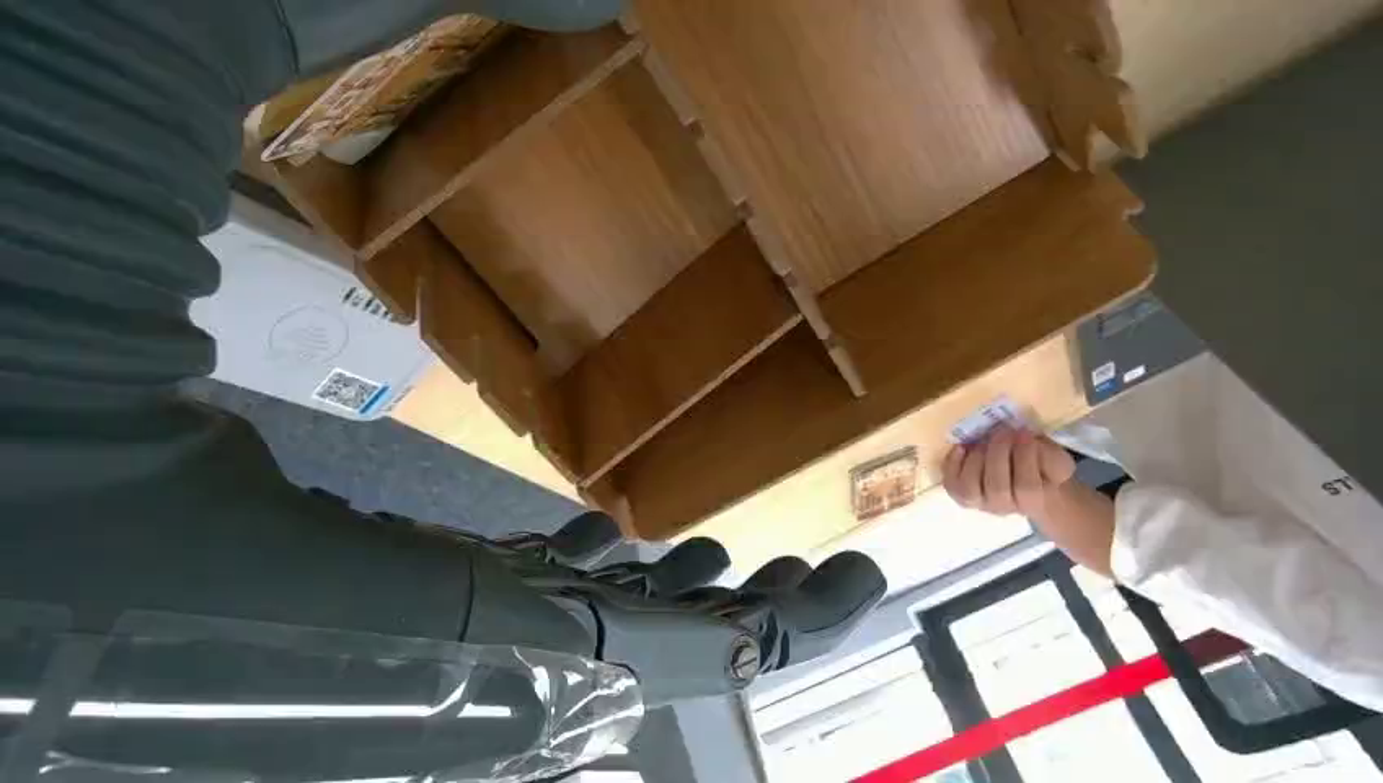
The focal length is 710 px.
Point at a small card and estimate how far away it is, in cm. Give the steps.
Pixel: (1000, 411)
Endpoints: (949, 432), (1019, 410)
Size in pixels = sqrt((1019 - 949)^2 + (432 - 410)^2) = 73 px
Actual size ≈ 5.7 cm
Depth = focal length * actual size / size in pixels = 710 * 5.7 / 73 = 55.4 cm
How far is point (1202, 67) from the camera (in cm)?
33.2
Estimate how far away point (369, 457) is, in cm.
159.8
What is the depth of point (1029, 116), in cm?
24.4
